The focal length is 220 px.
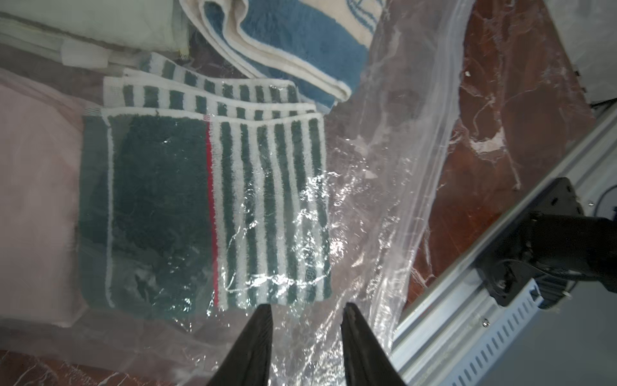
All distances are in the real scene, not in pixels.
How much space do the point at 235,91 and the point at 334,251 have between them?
0.175m

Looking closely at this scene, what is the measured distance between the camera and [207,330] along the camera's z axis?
20.5cm

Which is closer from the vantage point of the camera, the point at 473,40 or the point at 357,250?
the point at 357,250

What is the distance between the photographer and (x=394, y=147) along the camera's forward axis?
0.864ft

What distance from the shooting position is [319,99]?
0.685 ft

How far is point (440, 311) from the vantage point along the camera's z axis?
10.58 inches

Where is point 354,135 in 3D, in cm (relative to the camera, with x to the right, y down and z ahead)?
(5.5, -6.0, 25.0)

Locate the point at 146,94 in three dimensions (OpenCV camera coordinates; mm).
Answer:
(-109, -62, 147)

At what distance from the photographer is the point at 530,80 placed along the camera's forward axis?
0.324 metres

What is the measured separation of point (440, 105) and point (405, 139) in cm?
7.1

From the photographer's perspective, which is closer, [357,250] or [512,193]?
[357,250]

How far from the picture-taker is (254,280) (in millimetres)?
167

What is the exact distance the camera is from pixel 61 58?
0.183m

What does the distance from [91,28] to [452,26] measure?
40.8 cm

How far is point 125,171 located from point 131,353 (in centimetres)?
15.8

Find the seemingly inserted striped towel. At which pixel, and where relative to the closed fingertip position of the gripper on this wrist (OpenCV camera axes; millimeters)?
(266,207), offset (-31, -39, 73)

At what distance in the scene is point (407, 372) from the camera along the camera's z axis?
10.00 inches

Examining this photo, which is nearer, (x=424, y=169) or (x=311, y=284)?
(x=311, y=284)
